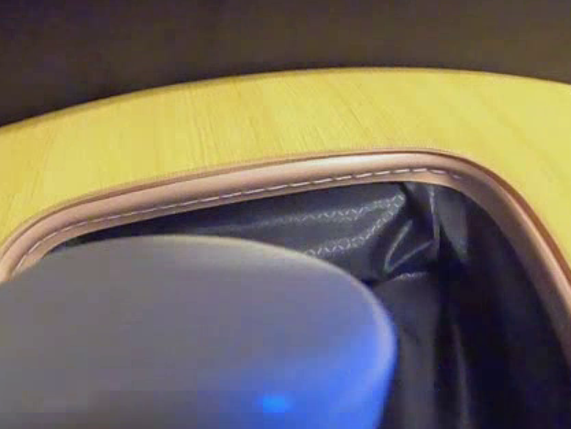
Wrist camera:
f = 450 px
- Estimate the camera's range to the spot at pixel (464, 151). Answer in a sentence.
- The camera is separated from the spot at pixel (464, 151) by 34.4 cm.
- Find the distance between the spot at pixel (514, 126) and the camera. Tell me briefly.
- The depth at the spot at pixel (514, 126) is 38.3 cm.
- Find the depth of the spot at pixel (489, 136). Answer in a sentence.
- The range from the camera to the spot at pixel (489, 136) is 36.4 cm.
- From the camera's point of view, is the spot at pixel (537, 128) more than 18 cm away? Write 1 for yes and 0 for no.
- 1
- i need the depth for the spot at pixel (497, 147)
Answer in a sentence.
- The distance between the camera and the spot at pixel (497, 147) comes out to 35.6 cm.
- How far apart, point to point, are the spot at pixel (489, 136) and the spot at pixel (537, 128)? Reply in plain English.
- Straight-line distance, the spot at pixel (489, 136) to the spot at pixel (537, 128): 8.3 cm.
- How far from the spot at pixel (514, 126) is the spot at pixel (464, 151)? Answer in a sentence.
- The distance from the spot at pixel (464, 151) to the spot at pixel (514, 126) is 9.4 cm.
